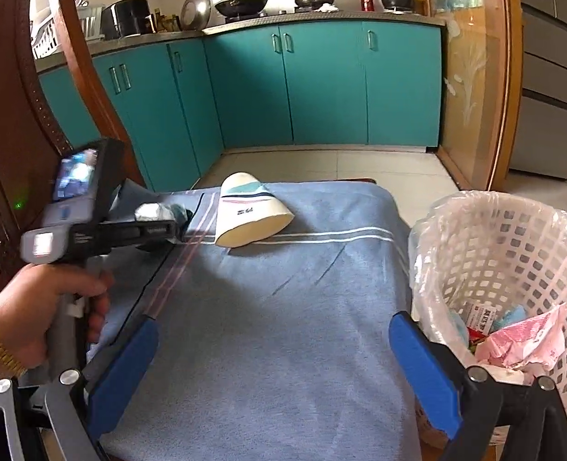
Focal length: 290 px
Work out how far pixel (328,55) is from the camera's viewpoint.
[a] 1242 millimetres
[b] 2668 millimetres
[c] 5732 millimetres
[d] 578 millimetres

[a] 1242 millimetres

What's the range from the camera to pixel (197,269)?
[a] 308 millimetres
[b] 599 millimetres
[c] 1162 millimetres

[a] 308 millimetres

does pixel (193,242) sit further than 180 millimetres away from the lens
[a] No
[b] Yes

[b] Yes

